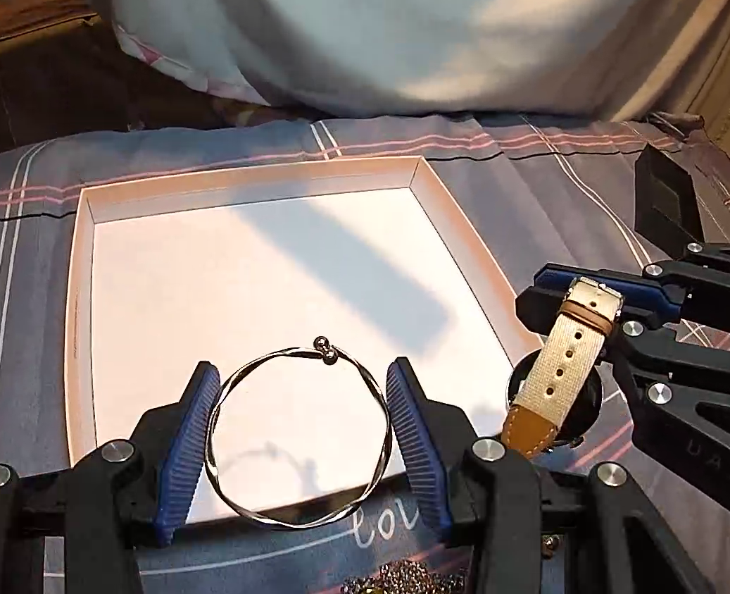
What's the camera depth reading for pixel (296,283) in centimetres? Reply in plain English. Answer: Relative to the camera, pixel (296,283) sits at a depth of 30.6 cm.
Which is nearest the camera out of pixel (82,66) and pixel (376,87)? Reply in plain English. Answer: Checking pixel (82,66) against pixel (376,87), the one with less depth is pixel (376,87).
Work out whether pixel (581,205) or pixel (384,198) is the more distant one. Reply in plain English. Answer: In this photo, of pixel (581,205) and pixel (384,198), the more distant one is pixel (581,205).
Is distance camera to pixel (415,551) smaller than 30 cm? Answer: Yes
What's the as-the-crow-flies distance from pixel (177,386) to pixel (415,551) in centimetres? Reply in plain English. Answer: The real-world distance between pixel (177,386) and pixel (415,551) is approximately 17.2 cm.
